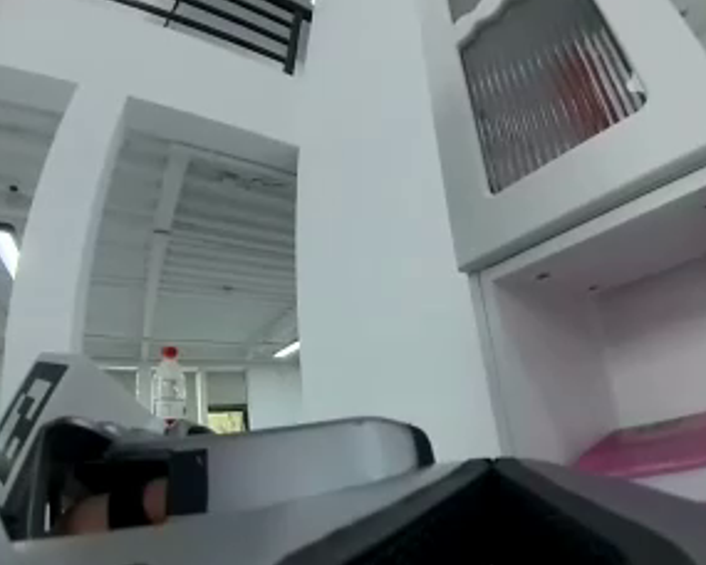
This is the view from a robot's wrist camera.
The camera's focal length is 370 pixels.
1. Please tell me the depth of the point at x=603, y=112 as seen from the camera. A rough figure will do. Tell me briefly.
It's 25 cm away.
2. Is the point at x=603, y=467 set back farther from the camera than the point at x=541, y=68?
No.
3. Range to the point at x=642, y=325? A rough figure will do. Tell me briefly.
The point at x=642, y=325 sits about 39 cm away.
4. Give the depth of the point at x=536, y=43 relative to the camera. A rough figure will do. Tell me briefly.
32 cm from the camera.
